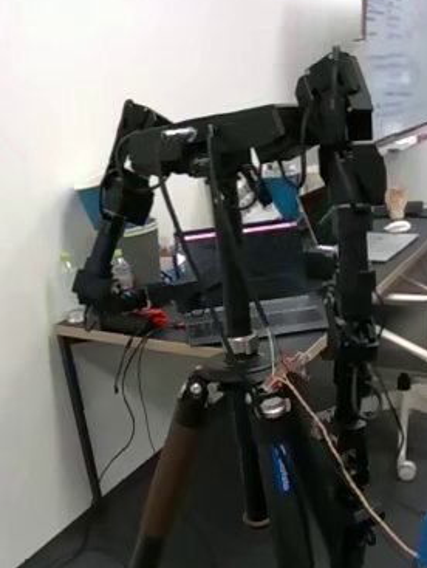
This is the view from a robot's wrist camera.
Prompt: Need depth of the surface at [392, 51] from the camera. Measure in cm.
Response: around 323.2cm

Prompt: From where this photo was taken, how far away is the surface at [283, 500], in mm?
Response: around 691mm

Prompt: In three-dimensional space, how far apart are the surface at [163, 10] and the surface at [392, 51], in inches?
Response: around 60.6in

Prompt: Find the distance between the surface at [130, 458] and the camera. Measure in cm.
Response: around 215.3cm

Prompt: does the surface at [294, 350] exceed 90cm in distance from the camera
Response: yes

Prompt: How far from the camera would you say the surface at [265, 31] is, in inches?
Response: around 107.0in

